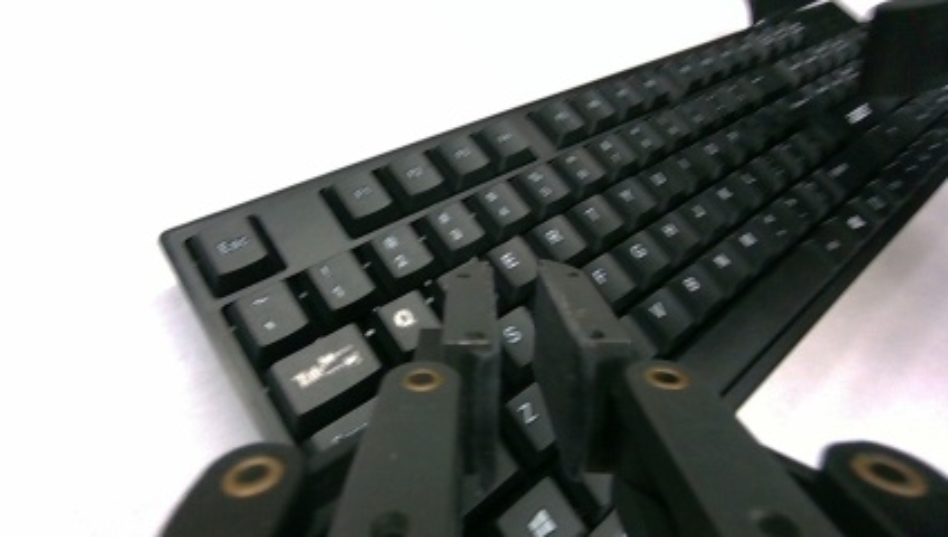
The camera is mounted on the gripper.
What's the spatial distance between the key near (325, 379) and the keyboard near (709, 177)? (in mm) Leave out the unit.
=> 162
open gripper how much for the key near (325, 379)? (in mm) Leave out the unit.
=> 24
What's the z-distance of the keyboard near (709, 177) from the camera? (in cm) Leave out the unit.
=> 19.1
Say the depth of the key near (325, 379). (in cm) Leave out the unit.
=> 11.3
